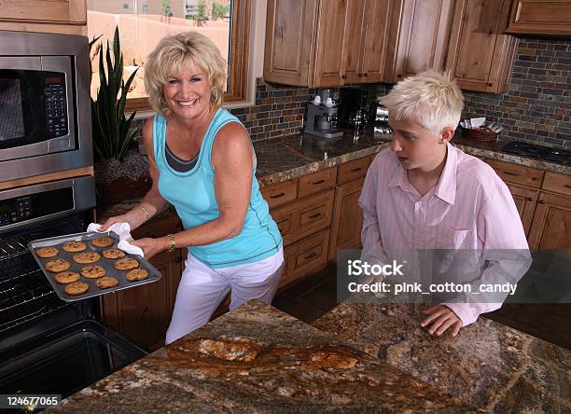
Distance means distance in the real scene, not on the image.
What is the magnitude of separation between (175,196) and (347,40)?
2.27 m

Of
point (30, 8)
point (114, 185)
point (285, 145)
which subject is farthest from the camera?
point (285, 145)

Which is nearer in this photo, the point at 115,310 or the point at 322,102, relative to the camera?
the point at 115,310

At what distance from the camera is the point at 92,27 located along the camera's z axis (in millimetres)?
2510

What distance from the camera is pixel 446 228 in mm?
1581

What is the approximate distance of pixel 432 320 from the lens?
122 cm

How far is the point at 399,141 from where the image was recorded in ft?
4.97

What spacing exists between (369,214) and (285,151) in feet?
5.36

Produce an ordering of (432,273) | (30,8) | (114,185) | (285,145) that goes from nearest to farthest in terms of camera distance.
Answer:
(30,8), (432,273), (114,185), (285,145)

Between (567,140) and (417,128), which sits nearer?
(417,128)

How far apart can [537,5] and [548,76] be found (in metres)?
0.64

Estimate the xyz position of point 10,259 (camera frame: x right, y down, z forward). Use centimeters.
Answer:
(-91, 17, 166)

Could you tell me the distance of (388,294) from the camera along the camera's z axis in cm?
139

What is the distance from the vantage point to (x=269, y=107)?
3.63 m

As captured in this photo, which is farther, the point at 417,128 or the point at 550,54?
the point at 550,54

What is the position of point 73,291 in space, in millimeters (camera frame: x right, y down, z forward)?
(-573, 228, 1356)

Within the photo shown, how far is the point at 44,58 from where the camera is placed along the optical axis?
1402 millimetres

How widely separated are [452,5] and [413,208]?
2899 mm

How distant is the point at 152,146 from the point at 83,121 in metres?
0.28

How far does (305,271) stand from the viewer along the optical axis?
3467 mm

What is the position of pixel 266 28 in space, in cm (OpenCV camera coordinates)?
(-13, -122, 342)

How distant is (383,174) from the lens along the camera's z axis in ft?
5.65

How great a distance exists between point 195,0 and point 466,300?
2.41m
